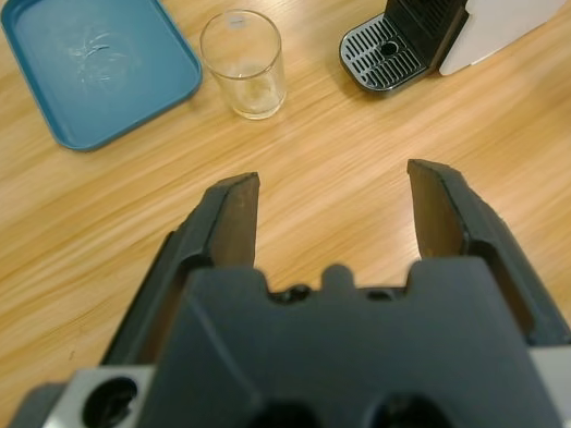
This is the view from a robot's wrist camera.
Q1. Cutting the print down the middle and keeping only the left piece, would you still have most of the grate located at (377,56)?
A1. No.

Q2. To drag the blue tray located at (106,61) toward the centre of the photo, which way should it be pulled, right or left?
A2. Right.

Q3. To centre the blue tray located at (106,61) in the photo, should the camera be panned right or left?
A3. Left.

